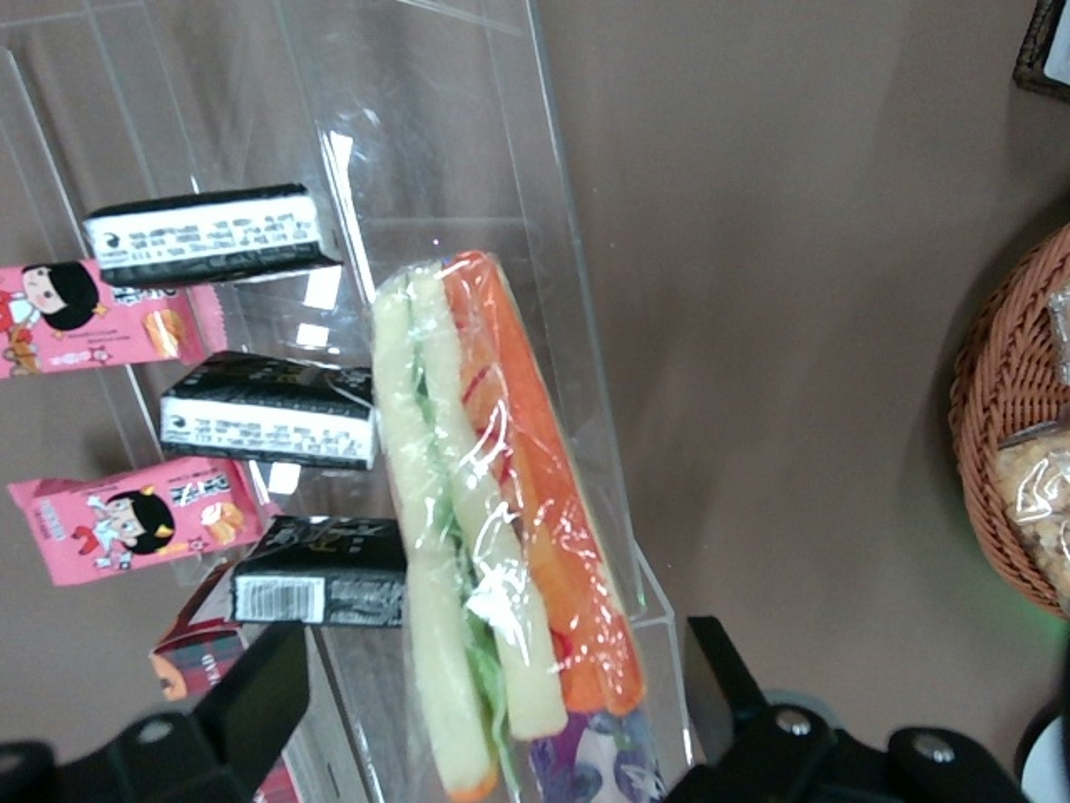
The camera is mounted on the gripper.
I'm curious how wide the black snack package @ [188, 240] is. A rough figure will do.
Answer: ~3 cm.
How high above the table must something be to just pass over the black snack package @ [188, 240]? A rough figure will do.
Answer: ~14 cm.
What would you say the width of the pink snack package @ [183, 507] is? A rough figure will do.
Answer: ~5 cm.
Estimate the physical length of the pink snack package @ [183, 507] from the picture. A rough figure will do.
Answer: ~10 cm.
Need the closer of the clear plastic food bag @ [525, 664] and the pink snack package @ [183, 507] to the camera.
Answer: The clear plastic food bag.
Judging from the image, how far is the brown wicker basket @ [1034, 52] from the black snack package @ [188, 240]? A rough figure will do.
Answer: ~43 cm.
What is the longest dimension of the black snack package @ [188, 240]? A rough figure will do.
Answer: ~7 cm.
